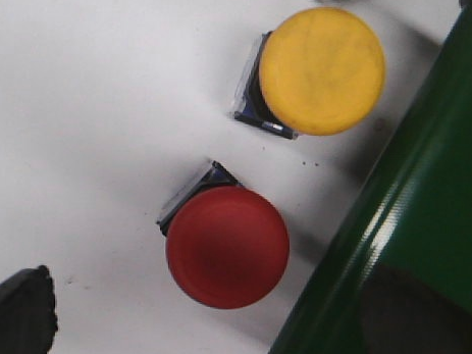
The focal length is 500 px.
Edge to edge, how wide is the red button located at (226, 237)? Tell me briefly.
Probably around 0.037 m.
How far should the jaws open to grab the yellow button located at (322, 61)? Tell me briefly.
Approximately 0.037 m.
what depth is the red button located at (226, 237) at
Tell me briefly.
Maybe 0.152 m.
